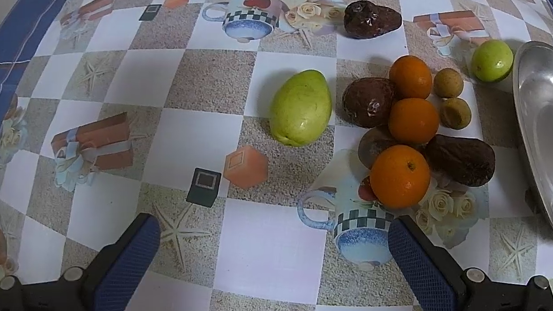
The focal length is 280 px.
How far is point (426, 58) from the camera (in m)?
0.212
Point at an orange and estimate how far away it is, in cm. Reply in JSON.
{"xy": [400, 176], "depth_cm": 14.5}
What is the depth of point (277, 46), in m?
0.224
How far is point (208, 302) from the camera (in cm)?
14.8
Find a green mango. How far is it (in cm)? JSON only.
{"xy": [300, 109], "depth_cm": 16.1}
